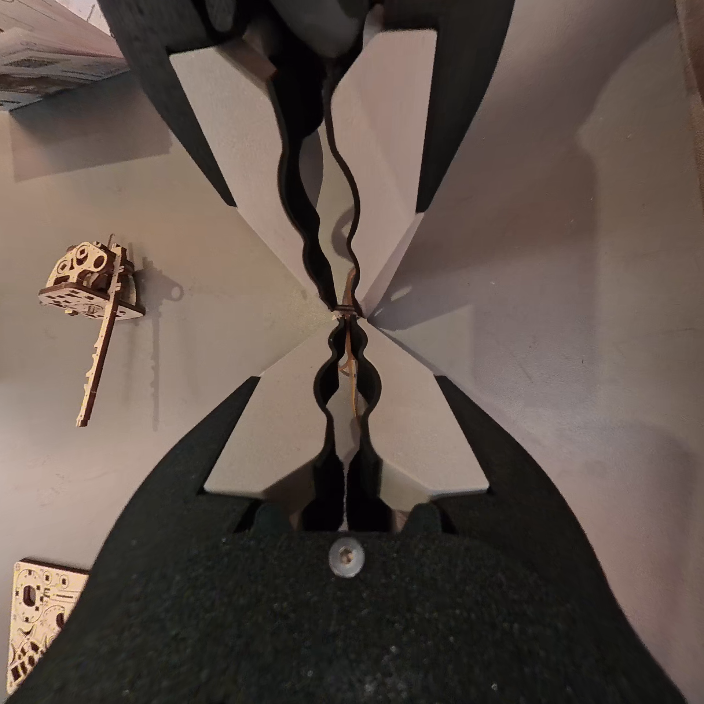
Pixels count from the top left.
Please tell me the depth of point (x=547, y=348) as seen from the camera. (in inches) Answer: 5.5 inches
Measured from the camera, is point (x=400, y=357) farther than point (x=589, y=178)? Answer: Nope
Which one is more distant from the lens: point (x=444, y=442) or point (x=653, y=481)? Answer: Point (x=653, y=481)
